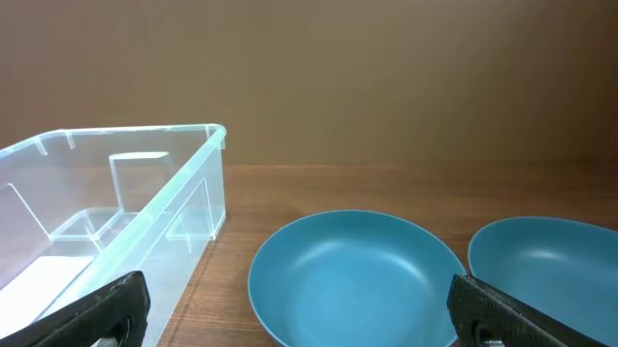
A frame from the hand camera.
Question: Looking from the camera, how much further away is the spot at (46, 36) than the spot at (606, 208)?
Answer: 112 millimeters

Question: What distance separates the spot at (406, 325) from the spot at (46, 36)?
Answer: 739 millimeters

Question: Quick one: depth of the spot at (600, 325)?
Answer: 284 millimeters

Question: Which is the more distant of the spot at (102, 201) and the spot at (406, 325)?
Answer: the spot at (102, 201)

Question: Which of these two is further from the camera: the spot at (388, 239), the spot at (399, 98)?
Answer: the spot at (399, 98)

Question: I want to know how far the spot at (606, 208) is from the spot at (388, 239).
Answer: 341 millimeters

